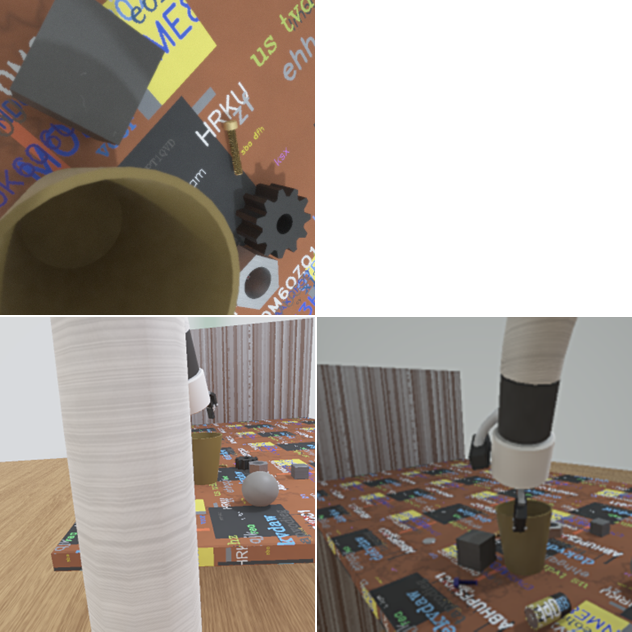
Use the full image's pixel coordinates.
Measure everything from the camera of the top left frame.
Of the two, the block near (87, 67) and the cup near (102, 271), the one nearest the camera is the block.
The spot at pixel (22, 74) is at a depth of 12.0 cm.
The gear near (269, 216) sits 20.7 cm from the camera.
